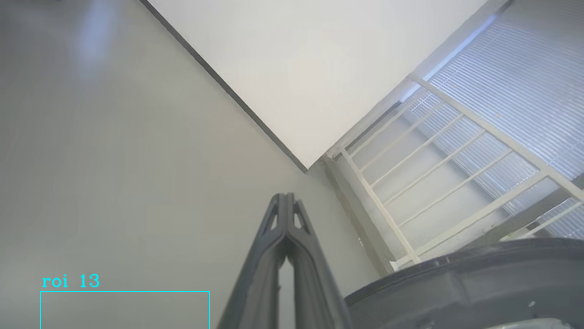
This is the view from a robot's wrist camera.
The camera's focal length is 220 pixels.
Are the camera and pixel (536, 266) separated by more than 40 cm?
no
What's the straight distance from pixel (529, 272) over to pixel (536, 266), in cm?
0.8 cm
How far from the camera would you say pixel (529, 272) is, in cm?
20.0 cm
